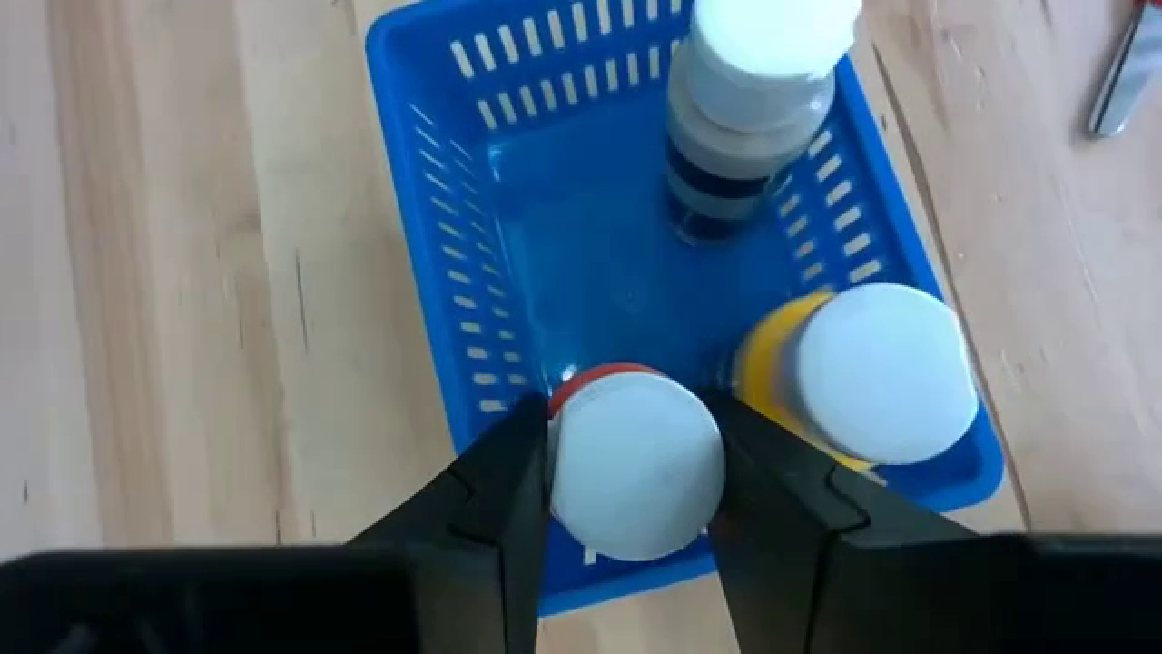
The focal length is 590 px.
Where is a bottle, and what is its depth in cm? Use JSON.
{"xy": [759, 53], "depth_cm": 9.4}
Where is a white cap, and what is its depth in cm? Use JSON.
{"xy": [640, 478], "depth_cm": 8.5}
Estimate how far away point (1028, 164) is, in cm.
18.6
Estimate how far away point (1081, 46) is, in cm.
19.0
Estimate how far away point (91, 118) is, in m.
0.226
